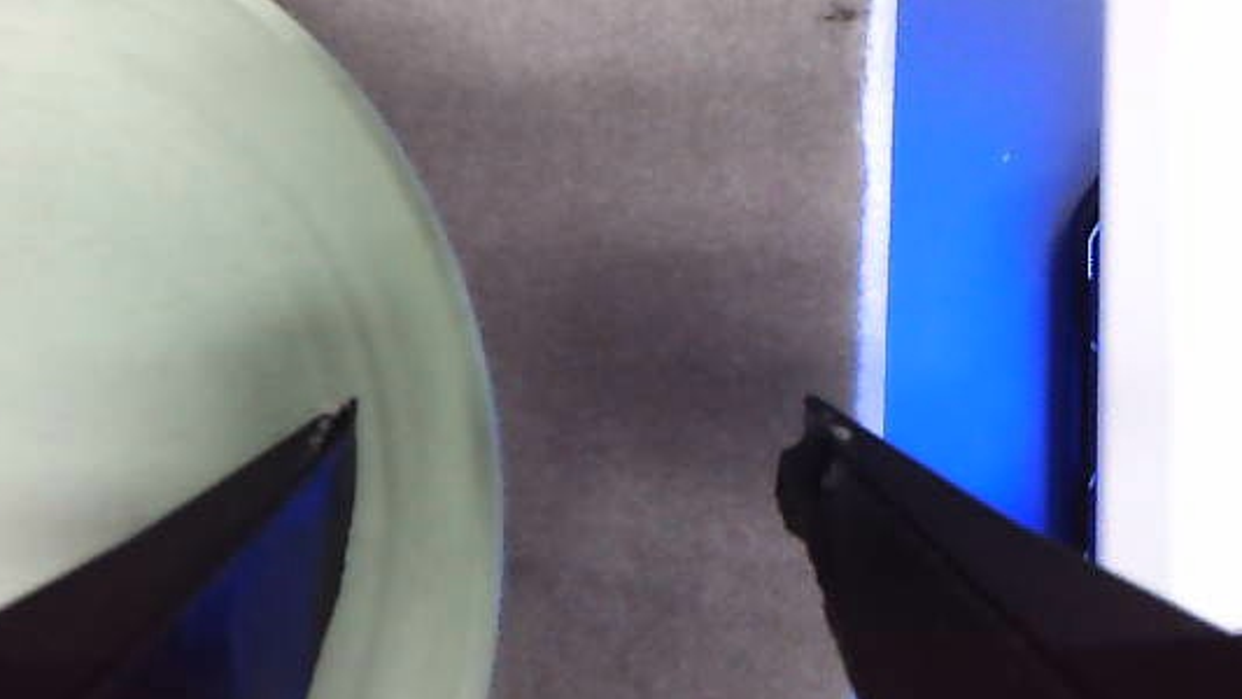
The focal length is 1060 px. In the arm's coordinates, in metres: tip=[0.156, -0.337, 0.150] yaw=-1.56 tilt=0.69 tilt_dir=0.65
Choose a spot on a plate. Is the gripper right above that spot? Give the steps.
Plate: pixel (47, 248)
Going straight down, the gripper lands at: (838, 423)
Gap right in the picture ≈ -0.077 m
Gap up in the picture ≈ 0.027 m
Picture right, in the arm's axes = (cos(yaw), sin(yaw)) = (cos(-1.56), sin(-1.56)) = (0.011, -1.000)
Picture up, in the arm's axes = (-sin(yaw), cos(yaw)) = (1.000, 0.011)
Move = gap right × picture right + gap up × picture up = -0.077 × (0.011, -1.000) + 0.027 × (1.000, 0.011) = (0.026, 0.077) m
Target = tip + move = (0.156, -0.337) + (0.026, 0.077) = (0.182, -0.260) m
Length of the move = √(0.026² + 0.077²) = 0.081 m
Lined up (within 0.02 m)? 0.081 ≥ 0.02, so no
